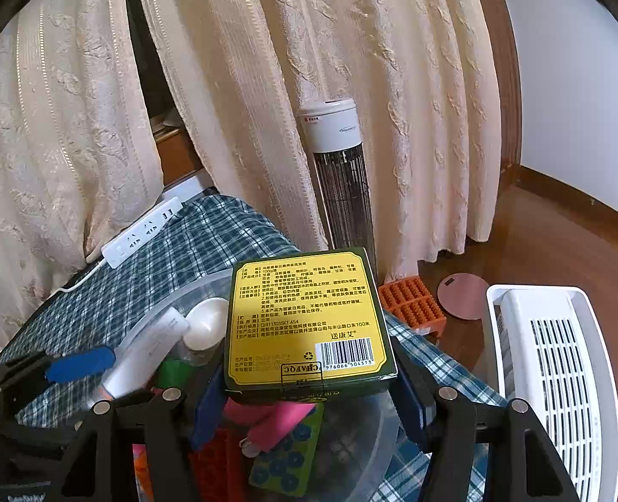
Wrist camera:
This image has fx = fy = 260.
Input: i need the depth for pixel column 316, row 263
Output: 11.9 cm.
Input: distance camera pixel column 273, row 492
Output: Pixel column 273, row 492 sits about 9.3 cm away.
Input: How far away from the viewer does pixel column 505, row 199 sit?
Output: Close to 153.1 cm.
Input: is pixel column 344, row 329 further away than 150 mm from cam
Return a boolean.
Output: False
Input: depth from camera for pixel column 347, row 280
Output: It's about 11.2 cm away.
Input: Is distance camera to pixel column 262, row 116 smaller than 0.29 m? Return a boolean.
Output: False
